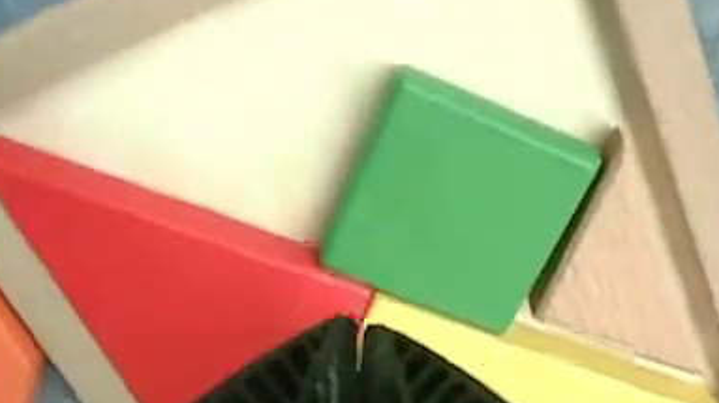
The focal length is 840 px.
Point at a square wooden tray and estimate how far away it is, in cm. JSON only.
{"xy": [676, 90], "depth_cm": 13.0}
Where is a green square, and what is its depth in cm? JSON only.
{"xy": [462, 195], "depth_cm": 13.7}
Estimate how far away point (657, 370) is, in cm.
15.6
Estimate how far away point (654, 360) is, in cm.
15.6
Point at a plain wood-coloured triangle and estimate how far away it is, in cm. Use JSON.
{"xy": [618, 276], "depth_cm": 14.9}
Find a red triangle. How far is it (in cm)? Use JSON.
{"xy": [177, 276], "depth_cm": 14.2}
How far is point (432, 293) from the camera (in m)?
0.143
